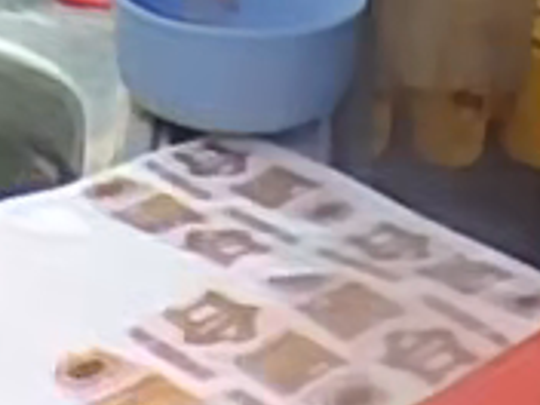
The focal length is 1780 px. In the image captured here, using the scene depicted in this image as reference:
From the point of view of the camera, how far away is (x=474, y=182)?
7.282ft

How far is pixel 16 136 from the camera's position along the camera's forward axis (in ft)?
2.821

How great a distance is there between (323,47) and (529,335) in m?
0.204

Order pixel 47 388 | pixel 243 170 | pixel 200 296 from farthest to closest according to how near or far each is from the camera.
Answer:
pixel 243 170 > pixel 200 296 > pixel 47 388

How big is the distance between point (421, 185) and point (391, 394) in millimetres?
1668

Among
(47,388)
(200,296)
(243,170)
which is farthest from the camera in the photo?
(243,170)

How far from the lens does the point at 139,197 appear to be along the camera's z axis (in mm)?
704

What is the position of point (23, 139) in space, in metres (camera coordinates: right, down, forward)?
(-0.120, -0.030, 0.859)

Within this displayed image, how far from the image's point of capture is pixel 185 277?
2.116 ft

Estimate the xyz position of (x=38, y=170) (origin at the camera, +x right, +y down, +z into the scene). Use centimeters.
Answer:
(-11.2, -1.6, 86.1)

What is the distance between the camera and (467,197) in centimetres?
222.7

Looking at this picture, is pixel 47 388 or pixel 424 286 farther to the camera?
pixel 424 286

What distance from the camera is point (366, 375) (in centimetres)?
60.2

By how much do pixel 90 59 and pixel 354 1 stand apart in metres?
0.143

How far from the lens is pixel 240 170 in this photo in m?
0.745

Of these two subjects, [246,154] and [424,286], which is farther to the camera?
[246,154]

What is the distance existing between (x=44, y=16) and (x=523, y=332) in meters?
0.345

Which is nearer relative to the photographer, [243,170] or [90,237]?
[90,237]

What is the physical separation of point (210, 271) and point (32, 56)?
0.243 m

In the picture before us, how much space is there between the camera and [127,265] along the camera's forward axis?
64.3 cm

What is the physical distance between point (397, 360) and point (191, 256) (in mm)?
94

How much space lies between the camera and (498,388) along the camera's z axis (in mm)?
600

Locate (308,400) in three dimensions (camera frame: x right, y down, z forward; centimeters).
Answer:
(1.2, 6.4, 58.1)
